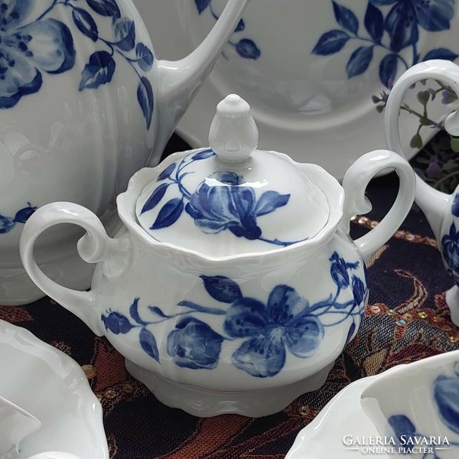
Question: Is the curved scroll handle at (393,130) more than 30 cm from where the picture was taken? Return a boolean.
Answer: true

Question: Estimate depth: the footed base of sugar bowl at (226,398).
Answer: Roughly 45.4 cm from the viewpoint.

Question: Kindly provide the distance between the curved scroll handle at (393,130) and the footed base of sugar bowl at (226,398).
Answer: Close to 14.0 cm.

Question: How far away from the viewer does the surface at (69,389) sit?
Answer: Estimated at 42.4 cm.

